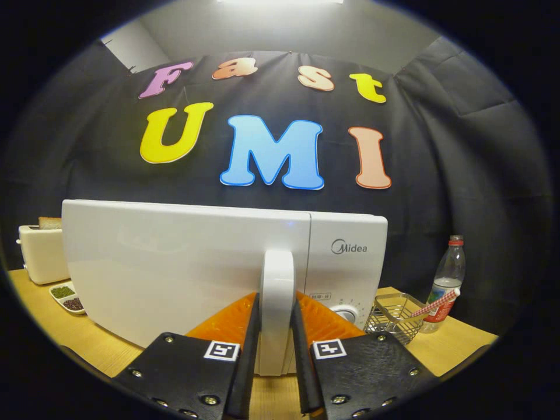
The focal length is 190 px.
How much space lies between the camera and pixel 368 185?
61.4cm

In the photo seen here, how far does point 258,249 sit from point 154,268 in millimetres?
87

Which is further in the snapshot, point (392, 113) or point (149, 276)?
point (392, 113)

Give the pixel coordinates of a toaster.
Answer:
[41, 254]

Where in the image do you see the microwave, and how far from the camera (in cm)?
(177, 262), 12.3 cm

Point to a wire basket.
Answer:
[393,318]

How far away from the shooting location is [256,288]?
0.124 m

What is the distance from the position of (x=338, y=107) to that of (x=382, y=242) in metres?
0.746

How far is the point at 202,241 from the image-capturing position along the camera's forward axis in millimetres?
125

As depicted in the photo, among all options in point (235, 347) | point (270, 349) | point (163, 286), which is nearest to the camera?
point (235, 347)

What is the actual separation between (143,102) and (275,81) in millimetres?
659

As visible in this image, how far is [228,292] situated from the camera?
12.3 cm

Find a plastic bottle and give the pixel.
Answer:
(447, 280)

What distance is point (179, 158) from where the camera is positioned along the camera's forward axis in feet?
1.937

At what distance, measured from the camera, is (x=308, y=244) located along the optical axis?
5.14 inches

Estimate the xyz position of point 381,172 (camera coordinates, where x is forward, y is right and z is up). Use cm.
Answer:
(62.3, 37.4, 16.0)

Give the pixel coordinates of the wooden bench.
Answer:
[90, 344]

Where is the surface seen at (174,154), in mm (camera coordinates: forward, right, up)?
(591, -381, 236)

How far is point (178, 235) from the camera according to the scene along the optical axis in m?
0.124

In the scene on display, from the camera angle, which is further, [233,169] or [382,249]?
[233,169]

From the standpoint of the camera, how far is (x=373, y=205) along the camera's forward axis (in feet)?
1.987

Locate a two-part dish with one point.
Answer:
(67,297)

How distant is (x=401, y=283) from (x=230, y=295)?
2.394 feet
